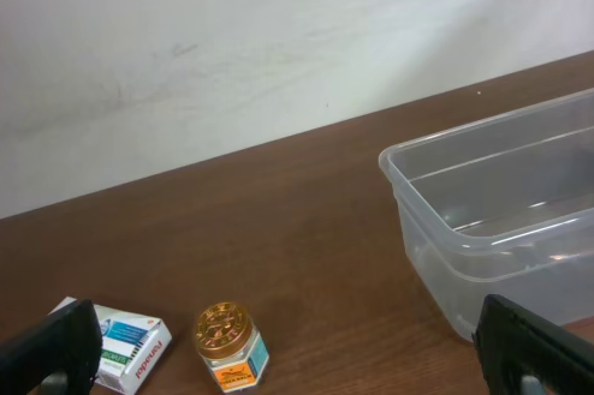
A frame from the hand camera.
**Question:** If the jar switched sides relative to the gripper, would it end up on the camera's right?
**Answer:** yes

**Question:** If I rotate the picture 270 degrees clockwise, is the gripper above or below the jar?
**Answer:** above

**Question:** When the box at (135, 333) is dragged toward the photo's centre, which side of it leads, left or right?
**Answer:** right

